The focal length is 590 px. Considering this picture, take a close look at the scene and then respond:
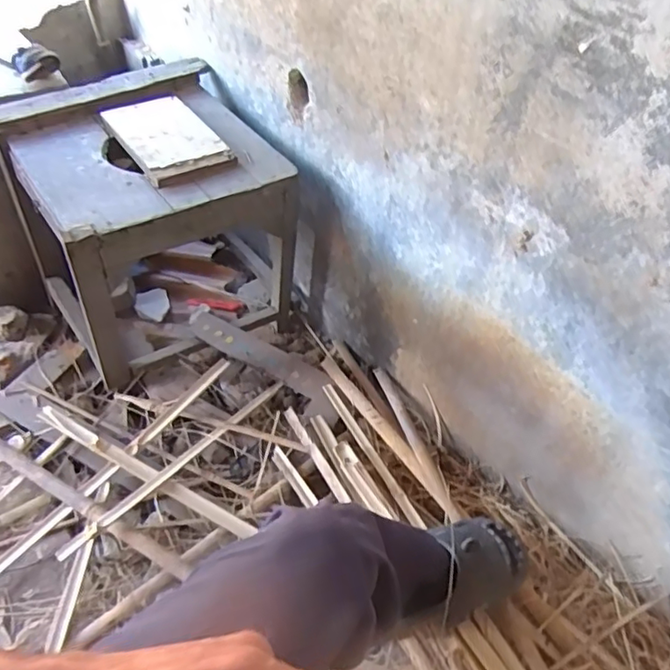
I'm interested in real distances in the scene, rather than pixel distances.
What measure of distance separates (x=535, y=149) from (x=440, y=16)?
21.0 centimetres

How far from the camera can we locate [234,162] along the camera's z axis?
1042 mm

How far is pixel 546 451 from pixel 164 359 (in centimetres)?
77.5

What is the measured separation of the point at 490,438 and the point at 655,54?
2.249 ft

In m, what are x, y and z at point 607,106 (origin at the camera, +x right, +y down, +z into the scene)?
(0.294, -0.247, 0.625)

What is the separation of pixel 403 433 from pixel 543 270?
0.459 metres

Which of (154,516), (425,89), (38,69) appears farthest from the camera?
(38,69)

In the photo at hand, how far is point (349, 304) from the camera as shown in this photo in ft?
4.098

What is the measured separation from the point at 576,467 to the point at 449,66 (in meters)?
0.623

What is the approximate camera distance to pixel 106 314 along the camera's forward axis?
1.088 meters

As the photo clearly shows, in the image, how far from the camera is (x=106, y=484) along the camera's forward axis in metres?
1.051

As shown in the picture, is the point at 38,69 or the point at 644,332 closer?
the point at 644,332

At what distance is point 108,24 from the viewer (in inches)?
54.60

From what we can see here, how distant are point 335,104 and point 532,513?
2.586 feet

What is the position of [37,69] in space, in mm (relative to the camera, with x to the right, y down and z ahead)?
(-586, -522, 1135)

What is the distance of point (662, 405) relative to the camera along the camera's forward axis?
74.4 cm

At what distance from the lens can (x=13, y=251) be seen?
4.125 feet

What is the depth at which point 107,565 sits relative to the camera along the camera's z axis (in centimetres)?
98.0

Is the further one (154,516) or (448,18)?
(154,516)

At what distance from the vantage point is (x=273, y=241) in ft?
4.485

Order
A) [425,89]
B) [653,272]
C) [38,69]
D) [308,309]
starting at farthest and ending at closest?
[308,309], [38,69], [425,89], [653,272]

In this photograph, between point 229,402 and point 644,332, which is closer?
point 644,332

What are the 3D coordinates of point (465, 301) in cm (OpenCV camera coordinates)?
(21.0, -5.4, 93.8)
